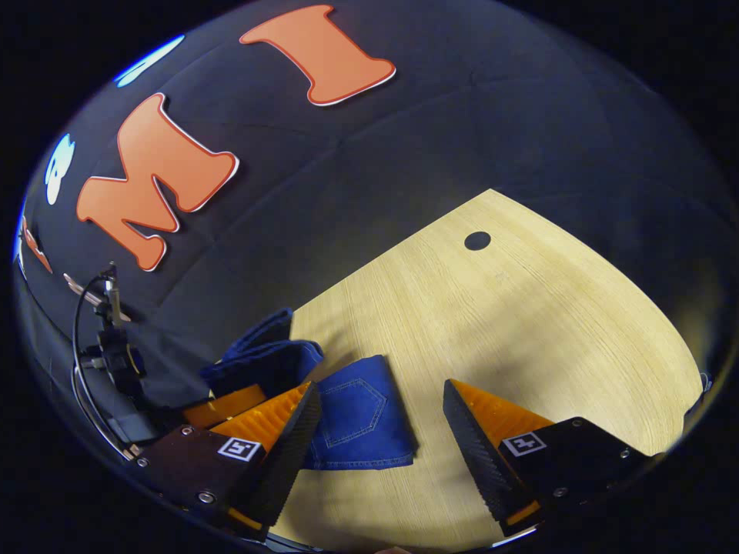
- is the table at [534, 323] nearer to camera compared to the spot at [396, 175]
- yes
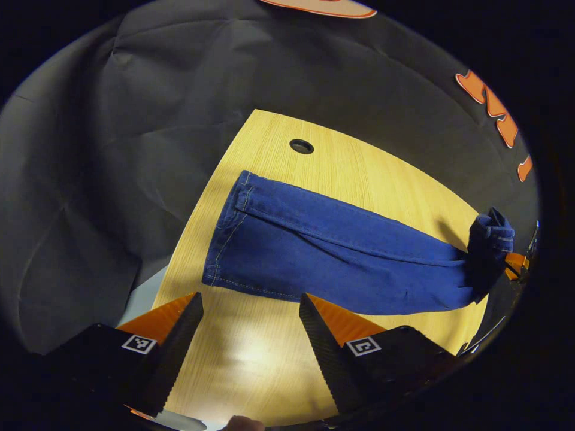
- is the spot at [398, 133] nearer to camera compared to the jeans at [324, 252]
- no
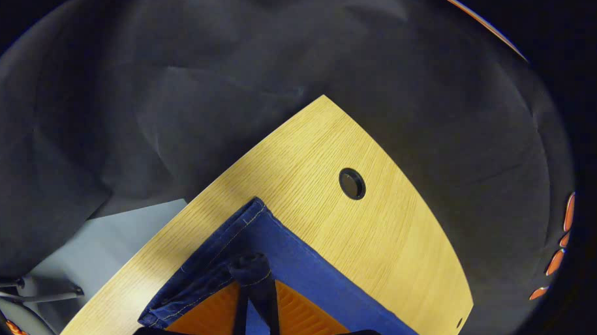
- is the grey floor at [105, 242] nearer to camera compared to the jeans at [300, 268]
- no
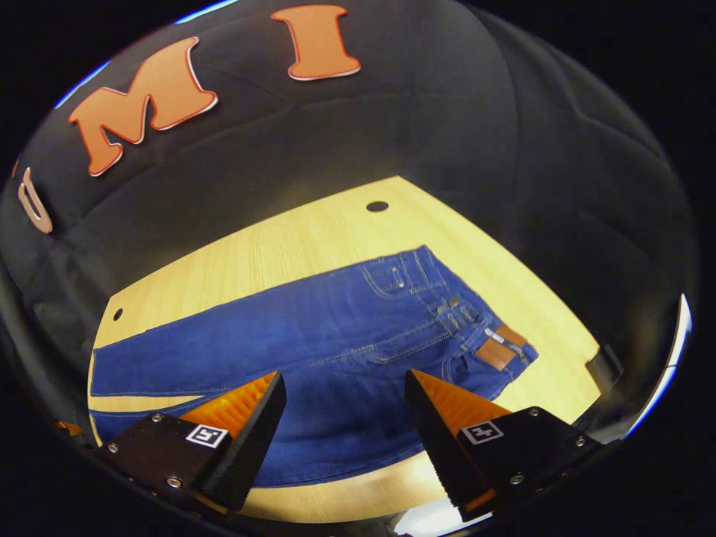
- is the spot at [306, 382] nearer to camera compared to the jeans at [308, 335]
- yes
